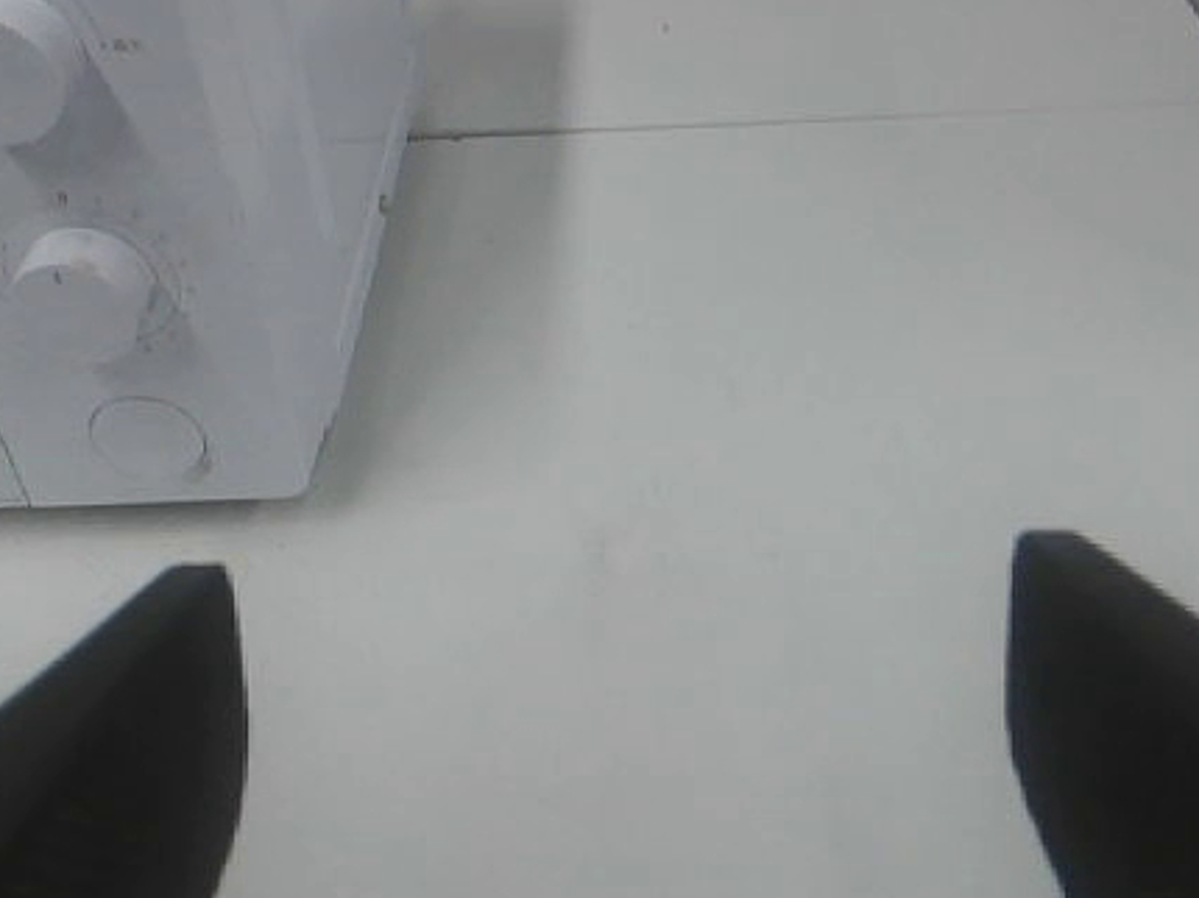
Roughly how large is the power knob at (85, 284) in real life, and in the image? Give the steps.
Physical span ≈ 4.0 cm
Edge pixels: (57, 358), (105, 233)
Span in pixels = √((105 - 57)² + (358 - 233)²) = 134 px
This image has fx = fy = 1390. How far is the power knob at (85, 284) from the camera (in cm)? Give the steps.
Depth = focal length · physical span / span in pixels = 1390 · 4.0 / 134 = 41.5 cm
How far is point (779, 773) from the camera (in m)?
0.394
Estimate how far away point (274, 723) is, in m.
0.414
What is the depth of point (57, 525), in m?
0.481
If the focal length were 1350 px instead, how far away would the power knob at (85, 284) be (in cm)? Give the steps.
Depth = focal length · physical span / span in pixels = 1350 · 4.0 / 134 = 40.3 cm
